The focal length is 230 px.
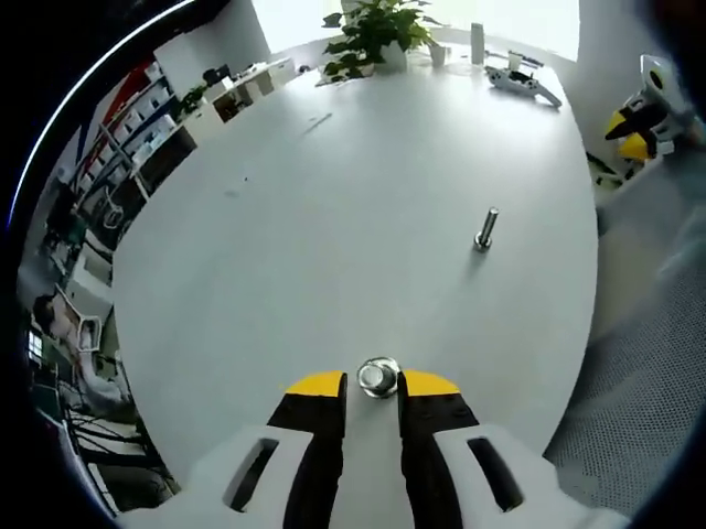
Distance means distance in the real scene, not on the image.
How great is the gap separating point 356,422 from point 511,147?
1.519 feet

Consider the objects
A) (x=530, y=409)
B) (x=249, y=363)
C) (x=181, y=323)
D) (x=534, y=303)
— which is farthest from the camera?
(x=181, y=323)

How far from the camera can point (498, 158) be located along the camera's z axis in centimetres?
30.4

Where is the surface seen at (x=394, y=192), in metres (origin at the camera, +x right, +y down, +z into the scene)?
(0.034, -0.103, 0.299)

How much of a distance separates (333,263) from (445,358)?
6.16 inches

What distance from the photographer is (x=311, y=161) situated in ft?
1.231

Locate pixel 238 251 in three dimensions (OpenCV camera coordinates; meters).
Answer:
(-0.191, -0.026, 0.305)

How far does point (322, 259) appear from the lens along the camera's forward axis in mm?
270

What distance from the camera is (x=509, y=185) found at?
0.900 ft

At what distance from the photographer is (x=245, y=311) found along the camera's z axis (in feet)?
0.839

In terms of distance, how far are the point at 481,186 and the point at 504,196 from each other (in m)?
0.035

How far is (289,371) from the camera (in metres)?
0.213

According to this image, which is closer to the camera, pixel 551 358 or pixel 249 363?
pixel 551 358

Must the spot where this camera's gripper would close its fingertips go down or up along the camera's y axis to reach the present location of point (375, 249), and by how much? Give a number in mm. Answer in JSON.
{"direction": "up", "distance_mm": 73}

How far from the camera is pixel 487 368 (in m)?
0.181

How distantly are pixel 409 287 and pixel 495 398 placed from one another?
142 mm

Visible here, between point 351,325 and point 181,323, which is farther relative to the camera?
point 181,323

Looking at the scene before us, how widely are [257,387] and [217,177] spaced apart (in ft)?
1.594

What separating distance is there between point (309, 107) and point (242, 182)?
12.83 inches

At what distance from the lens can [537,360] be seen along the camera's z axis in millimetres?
171

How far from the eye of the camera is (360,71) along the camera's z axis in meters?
0.529

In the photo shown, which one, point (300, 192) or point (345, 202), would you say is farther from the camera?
point (300, 192)

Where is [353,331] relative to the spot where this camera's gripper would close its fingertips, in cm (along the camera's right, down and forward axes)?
(-1.3, 1.0, 9.9)

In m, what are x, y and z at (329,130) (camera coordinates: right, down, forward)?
(-0.084, -0.292, 0.425)

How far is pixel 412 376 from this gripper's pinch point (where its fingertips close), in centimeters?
3.8

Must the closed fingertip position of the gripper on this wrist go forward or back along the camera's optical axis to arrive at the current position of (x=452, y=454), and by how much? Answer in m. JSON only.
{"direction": "back", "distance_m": 0.078}

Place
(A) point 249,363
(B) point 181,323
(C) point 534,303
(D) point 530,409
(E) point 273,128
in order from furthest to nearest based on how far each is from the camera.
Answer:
(E) point 273,128 > (B) point 181,323 > (A) point 249,363 > (C) point 534,303 > (D) point 530,409
